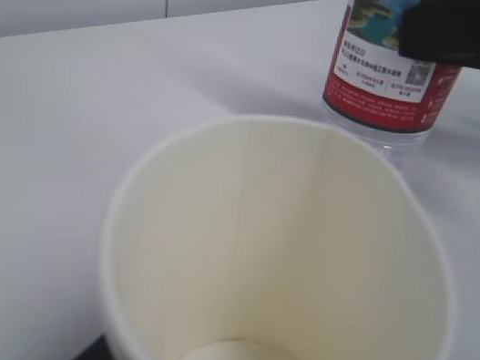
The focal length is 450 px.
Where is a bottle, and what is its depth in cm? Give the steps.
Location: (384, 96)
Edge pixels: (335, 47), (444, 101)
Apparent span = sqrt((444 - 335)^2 + (101 - 47)^2) = 122 px
Physical span: about 6.3 cm
Distance from the camera = focal length * physical span / apparent span = 450 * 6.3 / 122 = 23.2 cm
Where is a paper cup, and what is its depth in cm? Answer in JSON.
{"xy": [279, 295], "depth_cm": 14.1}
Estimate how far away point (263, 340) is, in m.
0.153
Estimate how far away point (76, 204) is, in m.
0.198
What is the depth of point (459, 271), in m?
0.207
